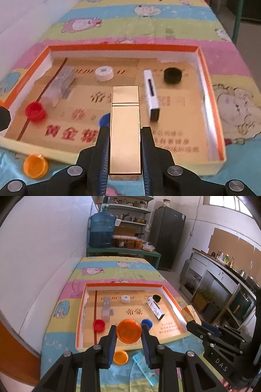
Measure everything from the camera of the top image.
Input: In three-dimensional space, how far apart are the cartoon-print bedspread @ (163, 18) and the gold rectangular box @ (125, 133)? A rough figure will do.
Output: 481 millimeters
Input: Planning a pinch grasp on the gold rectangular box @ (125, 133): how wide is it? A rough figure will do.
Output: 18 millimeters
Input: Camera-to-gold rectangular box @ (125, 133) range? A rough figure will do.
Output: 114 millimeters
